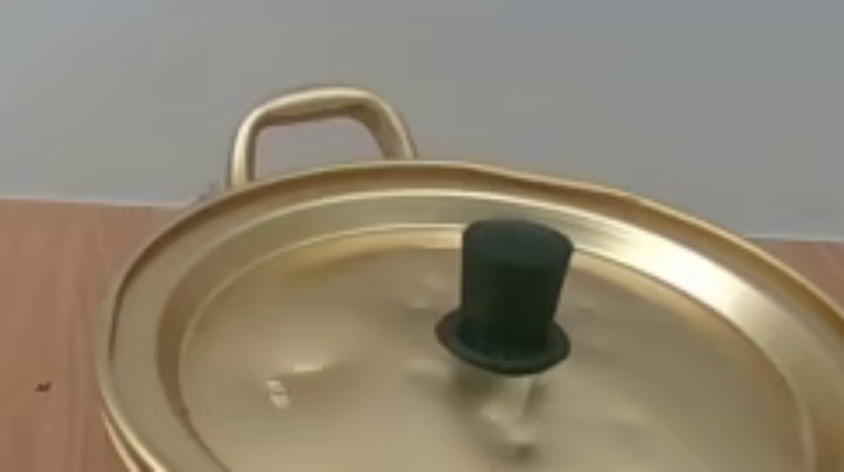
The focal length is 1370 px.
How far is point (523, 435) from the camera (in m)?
0.261
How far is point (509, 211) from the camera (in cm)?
34.6
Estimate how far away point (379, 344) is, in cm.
28.4
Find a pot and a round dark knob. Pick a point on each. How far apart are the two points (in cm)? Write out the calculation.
Pot: at (527, 459), depth ≈ 25.6 cm
Round dark knob: at (502, 330), depth ≈ 27.7 cm
Gap in the image plane ≈ 2.4 cm
Depth gap = 27.7 − 25.6 = 2.1 cm
Distance = √(gap in the image plane² + depth gap²) = √(2.4² + 2.1²) = 3.2 cm
